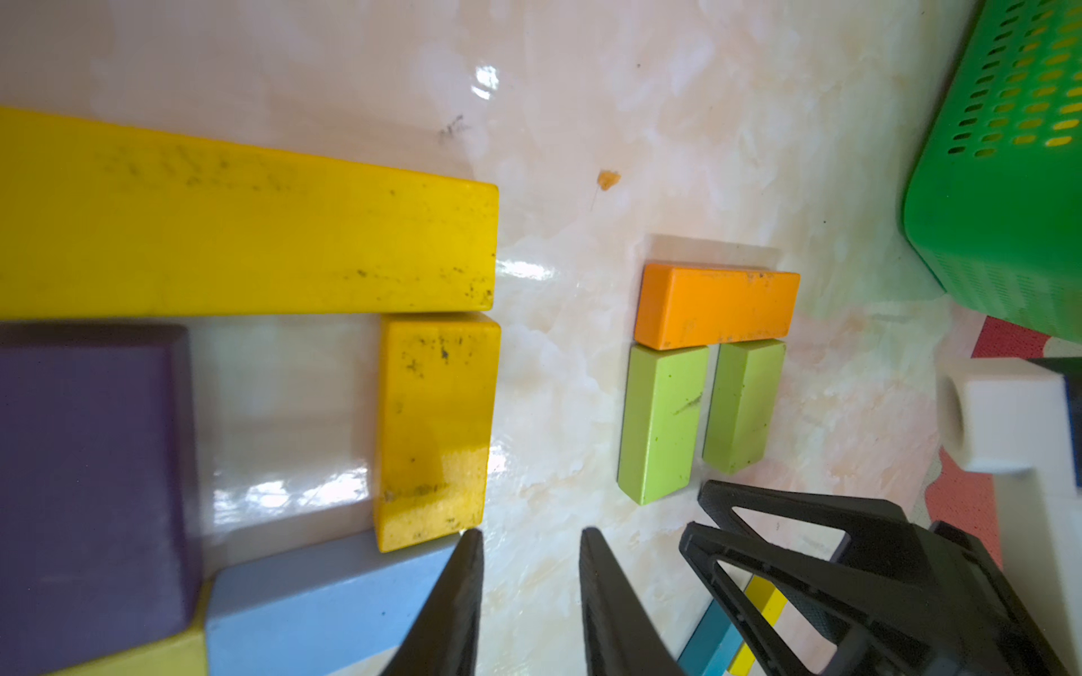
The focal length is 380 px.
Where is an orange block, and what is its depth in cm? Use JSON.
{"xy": [715, 304], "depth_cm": 14.6}
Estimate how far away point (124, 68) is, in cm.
6.8
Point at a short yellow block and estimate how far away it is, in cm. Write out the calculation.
Pixel: (434, 434)
Edge pixels: (431, 539), (441, 314)
Span in the image = √((441 − 431)² + (539 − 314)²) = 225 px
Real span ≈ 6.0 cm
Depth = focal length × real span / span in the image = 380 × 6.0 / 225 = 10.1 cm
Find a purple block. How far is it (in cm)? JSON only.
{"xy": [89, 457], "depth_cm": 6.7}
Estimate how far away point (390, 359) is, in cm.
8.9
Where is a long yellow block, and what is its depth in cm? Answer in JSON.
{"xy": [247, 235], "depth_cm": 7.0}
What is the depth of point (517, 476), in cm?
13.6
